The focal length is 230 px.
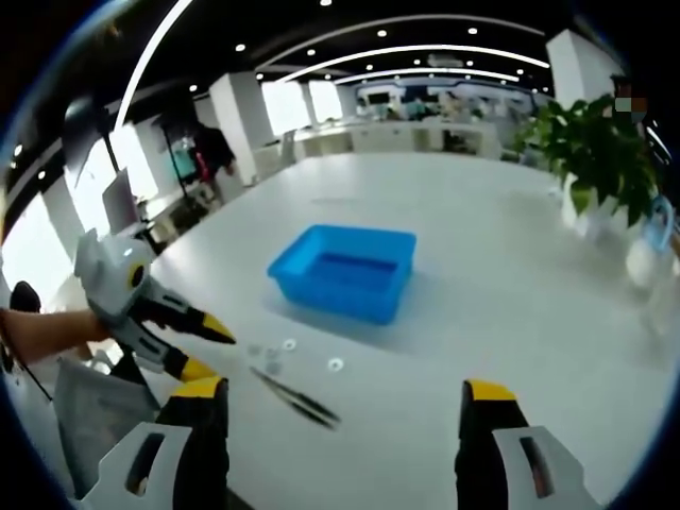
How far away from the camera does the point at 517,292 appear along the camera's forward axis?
0.237 metres

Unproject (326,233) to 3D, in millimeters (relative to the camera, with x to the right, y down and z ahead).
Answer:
(-25, -58, 350)

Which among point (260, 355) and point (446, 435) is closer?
point (446, 435)

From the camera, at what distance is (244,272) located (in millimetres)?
390

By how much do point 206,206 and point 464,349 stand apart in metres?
2.332

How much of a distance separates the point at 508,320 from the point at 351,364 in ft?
0.641

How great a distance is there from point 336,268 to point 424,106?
17.794 ft

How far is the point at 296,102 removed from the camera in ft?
14.036

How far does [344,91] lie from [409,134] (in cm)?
455.8

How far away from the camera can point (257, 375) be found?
224 millimetres

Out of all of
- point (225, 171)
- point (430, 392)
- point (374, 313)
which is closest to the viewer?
point (430, 392)

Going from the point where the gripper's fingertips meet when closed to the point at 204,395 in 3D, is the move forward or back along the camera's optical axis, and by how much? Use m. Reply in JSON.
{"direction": "back", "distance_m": 0.055}

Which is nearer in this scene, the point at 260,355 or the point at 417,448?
the point at 417,448

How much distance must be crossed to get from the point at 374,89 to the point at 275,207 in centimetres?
602.0

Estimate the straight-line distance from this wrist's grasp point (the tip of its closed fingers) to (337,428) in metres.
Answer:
0.095

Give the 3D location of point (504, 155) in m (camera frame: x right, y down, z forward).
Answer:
(1.505, -1.066, 1.482)

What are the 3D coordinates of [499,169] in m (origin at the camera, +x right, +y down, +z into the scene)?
(0.580, -0.371, 0.615)

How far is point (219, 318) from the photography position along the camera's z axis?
1.010 feet

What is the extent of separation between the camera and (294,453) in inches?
5.99

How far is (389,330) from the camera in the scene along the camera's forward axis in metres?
0.244

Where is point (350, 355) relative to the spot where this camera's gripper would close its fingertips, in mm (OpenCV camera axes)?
(4, 30, 104)

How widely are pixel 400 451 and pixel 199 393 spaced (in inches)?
6.55

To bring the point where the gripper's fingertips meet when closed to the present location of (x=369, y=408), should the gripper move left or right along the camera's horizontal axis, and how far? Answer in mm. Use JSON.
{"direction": "right", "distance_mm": 21}

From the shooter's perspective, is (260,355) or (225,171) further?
(225,171)

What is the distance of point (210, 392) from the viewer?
75 millimetres

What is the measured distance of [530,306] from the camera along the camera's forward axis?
214 mm

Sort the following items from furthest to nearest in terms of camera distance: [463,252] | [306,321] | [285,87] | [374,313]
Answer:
[285,87]
[463,252]
[306,321]
[374,313]
